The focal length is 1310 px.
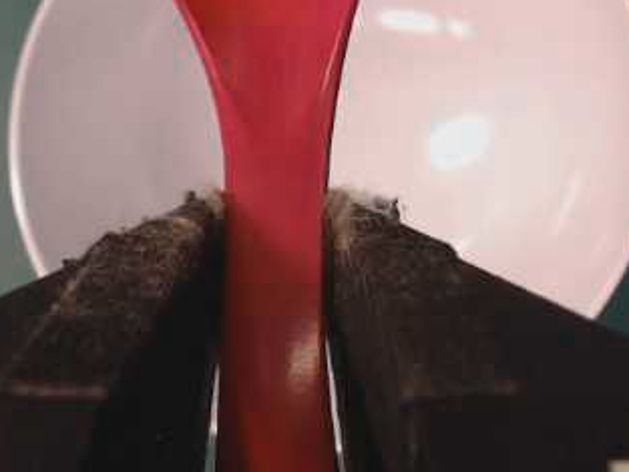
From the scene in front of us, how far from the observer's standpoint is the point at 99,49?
0.336 meters

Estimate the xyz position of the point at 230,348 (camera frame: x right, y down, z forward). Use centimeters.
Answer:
(-1.0, 1.4, 15.8)

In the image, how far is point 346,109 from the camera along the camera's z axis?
36.2 cm

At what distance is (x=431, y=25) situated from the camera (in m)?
0.362

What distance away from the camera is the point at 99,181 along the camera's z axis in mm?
336

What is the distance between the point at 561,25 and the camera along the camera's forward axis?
0.328 meters

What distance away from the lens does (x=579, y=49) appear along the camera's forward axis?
32.2 cm

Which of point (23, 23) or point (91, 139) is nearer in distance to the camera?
point (91, 139)

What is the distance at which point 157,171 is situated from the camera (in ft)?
1.154

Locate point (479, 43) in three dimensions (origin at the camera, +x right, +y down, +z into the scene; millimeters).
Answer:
(45, -53, 356)

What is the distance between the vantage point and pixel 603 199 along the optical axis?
1.004 feet

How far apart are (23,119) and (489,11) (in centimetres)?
12.8

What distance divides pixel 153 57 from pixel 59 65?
0.108 feet

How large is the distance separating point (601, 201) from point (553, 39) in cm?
5.0

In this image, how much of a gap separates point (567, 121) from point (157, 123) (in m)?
0.109

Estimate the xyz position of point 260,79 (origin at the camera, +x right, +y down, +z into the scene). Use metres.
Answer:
(-0.007, -0.020, 0.167)

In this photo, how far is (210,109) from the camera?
358mm

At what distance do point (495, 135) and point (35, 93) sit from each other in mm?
122

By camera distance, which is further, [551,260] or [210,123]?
[210,123]
